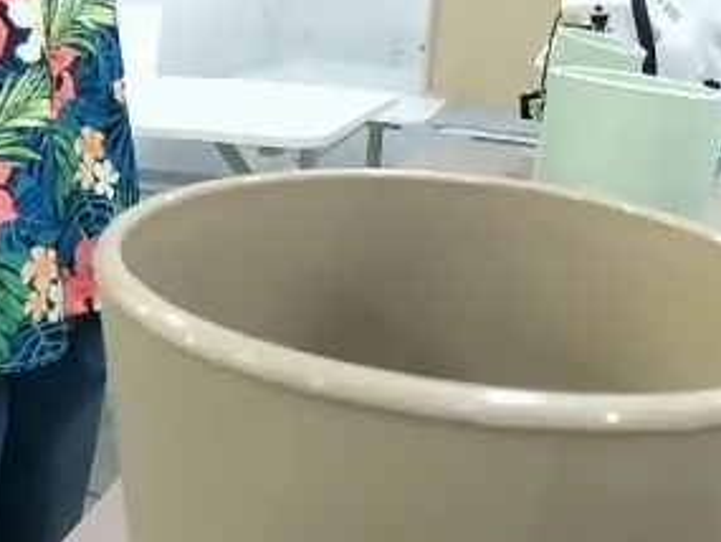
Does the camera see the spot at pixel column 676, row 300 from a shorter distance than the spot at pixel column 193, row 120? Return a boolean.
True
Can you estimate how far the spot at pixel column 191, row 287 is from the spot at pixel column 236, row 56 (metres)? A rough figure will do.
It's about 3.3 m.
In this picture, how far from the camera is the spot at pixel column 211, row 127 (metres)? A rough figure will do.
The camera is 1.2 m from the spot at pixel column 211, row 127.
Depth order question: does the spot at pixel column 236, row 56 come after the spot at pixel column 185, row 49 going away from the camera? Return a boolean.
True
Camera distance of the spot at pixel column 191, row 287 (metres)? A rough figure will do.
0.1 m, roughly.
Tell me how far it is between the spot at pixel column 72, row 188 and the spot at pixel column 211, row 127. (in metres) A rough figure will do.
~0.6 m
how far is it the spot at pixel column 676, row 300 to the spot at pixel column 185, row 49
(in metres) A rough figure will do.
Close to 2.8 m.
